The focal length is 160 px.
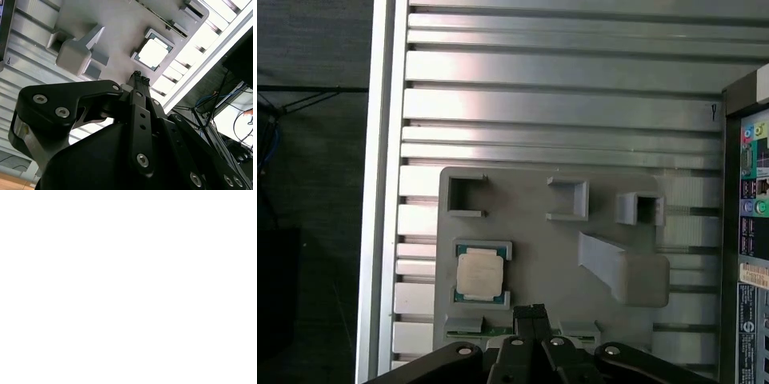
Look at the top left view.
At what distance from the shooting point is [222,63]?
119.2cm

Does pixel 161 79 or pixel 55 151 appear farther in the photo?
pixel 161 79

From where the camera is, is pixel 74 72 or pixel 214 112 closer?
pixel 74 72

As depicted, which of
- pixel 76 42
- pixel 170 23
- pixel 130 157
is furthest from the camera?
pixel 170 23

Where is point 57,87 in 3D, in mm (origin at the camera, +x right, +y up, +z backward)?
(-38, 4, -86)

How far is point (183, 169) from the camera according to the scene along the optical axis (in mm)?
67

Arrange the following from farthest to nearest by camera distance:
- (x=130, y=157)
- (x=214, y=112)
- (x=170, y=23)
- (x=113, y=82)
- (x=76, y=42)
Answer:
1. (x=214, y=112)
2. (x=170, y=23)
3. (x=76, y=42)
4. (x=113, y=82)
5. (x=130, y=157)

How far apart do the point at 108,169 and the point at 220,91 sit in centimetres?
133.0

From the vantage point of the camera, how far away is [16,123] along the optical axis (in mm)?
78

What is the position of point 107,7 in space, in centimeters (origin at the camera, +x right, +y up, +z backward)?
(-3.0, 14.2, -25.8)

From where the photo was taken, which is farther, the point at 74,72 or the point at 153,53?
the point at 153,53

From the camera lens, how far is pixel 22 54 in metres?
0.310

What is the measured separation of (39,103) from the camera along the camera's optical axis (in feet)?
0.235

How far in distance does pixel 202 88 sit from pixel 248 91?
310mm

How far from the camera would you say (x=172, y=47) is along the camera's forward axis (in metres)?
0.279

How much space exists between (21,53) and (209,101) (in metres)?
1.272

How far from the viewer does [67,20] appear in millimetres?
269

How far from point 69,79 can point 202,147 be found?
0.303 meters

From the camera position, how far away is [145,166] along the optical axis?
0.062 meters

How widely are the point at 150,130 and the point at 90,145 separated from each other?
0.034m

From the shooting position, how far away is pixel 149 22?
26.8cm

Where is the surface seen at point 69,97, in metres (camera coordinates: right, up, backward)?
(-0.030, -0.002, -0.084)

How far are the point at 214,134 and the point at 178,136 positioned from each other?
3.885 feet
